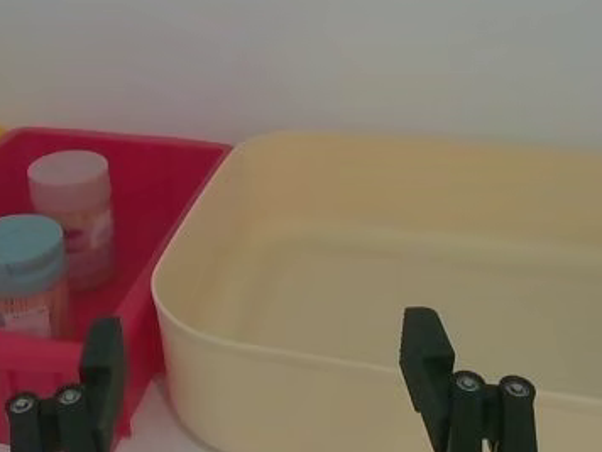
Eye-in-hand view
Of point 545,71 and point 85,427, the one with the larger depth is point 545,71.
Point 82,53 is at a depth of 52.2 cm.
The camera's distance to point 82,420 comes out to 13.8 cm.
Judging by eye, point 484,364 is 39.2 cm from the camera.
